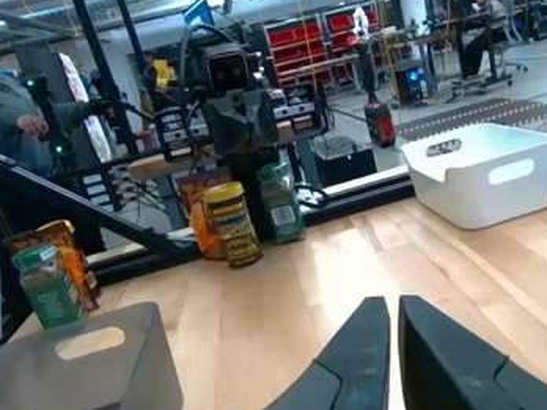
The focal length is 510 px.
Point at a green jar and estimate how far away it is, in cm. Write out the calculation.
Pixel: (282, 205)
Endpoints: (271, 166), (291, 240)
Span in the image = sqrt((291 - 271)^2 + (240 - 166)^2) = 77 px
True span ≈ 10.3 cm
Distance = focal length * true span / span in the image = 510 * 10.3 / 77 = 68.2 cm
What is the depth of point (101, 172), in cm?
225.7
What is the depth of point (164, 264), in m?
0.744
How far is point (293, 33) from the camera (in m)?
4.309
